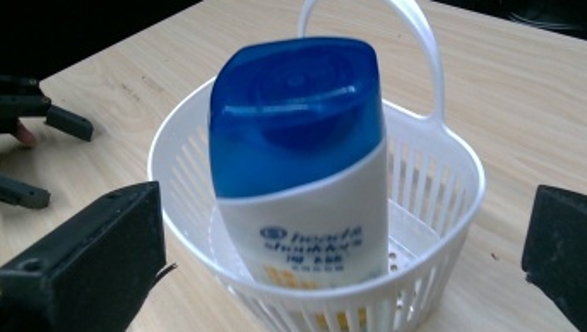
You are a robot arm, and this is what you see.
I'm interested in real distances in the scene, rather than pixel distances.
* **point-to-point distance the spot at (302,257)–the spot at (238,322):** 0.13 metres
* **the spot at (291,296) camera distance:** 0.13 metres
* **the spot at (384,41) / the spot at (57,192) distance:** 0.35 metres
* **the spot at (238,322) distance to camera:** 0.23 metres
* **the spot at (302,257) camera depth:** 0.13 metres
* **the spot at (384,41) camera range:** 0.39 metres
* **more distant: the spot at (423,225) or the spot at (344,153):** the spot at (423,225)
